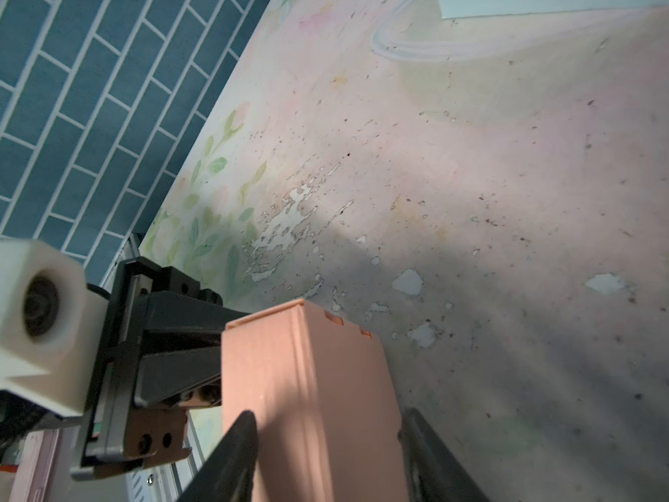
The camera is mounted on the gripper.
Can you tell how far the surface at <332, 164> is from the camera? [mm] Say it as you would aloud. Two hundred eighty-six millimetres.
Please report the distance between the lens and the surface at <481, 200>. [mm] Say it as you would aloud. One hundred ninety-three millimetres.
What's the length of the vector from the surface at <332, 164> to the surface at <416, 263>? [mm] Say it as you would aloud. One hundred thirty-five millimetres.
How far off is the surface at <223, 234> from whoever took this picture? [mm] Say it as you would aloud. Three hundred sixty-eight millimetres.
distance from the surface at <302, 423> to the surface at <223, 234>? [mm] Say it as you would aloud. Three hundred sixteen millimetres.
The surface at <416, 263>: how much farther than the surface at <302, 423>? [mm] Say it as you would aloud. One hundred twelve millimetres.
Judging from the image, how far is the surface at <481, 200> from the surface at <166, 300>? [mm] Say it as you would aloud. One hundred ninety-nine millimetres.
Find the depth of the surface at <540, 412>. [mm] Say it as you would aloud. One hundred forty-four millimetres.
